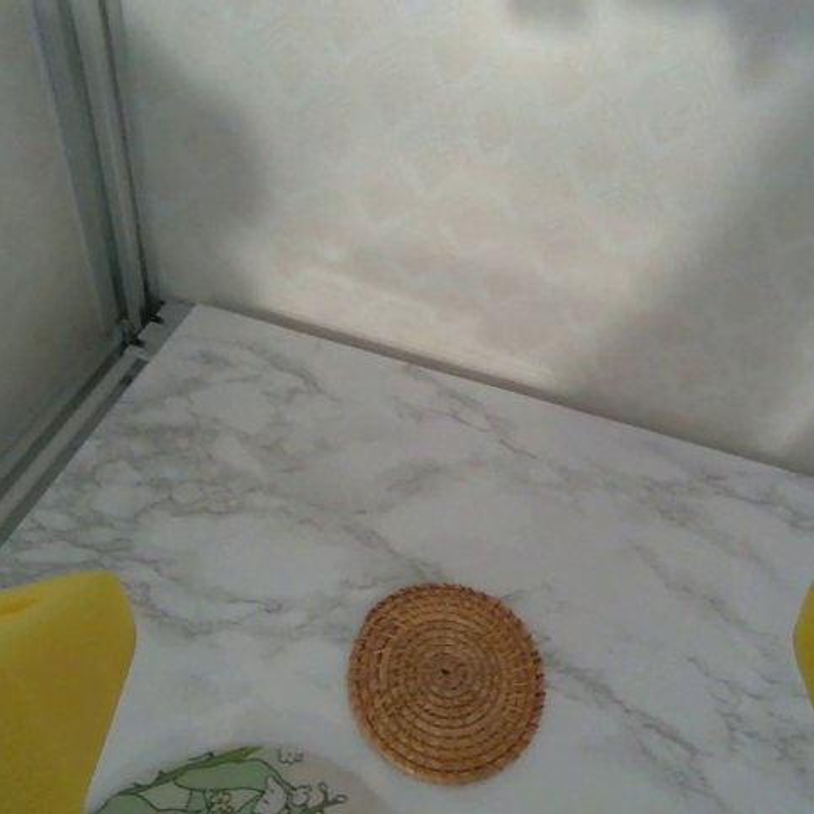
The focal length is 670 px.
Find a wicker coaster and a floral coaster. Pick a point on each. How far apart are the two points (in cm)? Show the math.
Wicker coaster: pixel (446, 665), depth ≈ 36.1 cm
Floral coaster: pixel (250, 779), depth ≈ 30.8 cm
Difference in the image plane ≈ 9.7 cm
Depth difference = 36.1 - 30.8 = 5.3 cm
Distance = sqrt(difference in the image plane^2 + depth difference^2) = sqrt(9.7^2 + 5.3^2) = 11.1 cm
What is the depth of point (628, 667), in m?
0.385
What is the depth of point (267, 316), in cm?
53.8
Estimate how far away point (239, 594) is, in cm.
36.9
